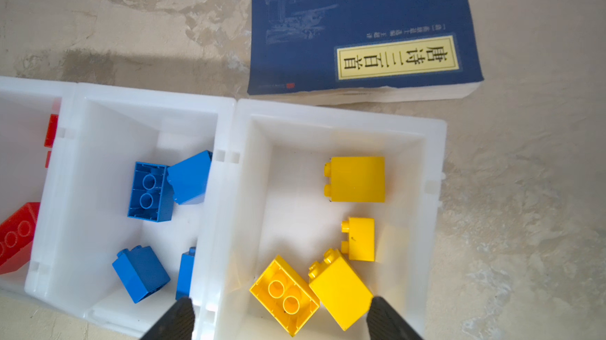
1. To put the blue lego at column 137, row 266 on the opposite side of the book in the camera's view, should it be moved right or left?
right
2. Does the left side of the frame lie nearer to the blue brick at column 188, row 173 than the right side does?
yes
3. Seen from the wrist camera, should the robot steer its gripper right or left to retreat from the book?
left
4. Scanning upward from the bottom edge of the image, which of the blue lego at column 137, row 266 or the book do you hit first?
the blue lego
